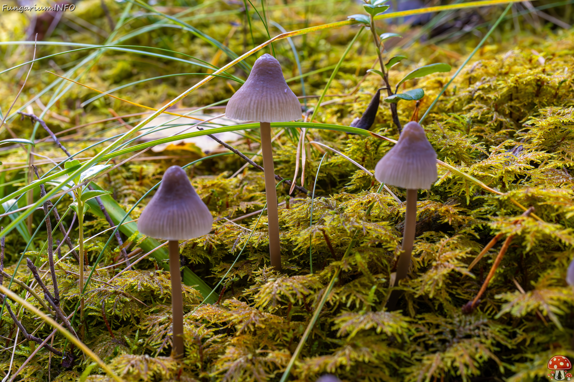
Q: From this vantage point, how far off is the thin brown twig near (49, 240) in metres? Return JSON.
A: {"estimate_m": 0.135}
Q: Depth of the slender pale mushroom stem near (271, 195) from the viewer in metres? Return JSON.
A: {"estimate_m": 0.139}
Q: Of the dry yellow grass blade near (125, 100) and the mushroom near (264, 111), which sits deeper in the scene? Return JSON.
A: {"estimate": "dry yellow grass blade"}
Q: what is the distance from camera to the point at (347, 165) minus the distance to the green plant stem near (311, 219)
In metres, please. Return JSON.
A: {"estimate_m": 0.041}
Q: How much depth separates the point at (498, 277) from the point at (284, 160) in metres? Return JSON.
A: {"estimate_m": 0.079}
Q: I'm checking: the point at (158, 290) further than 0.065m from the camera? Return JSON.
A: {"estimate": true}
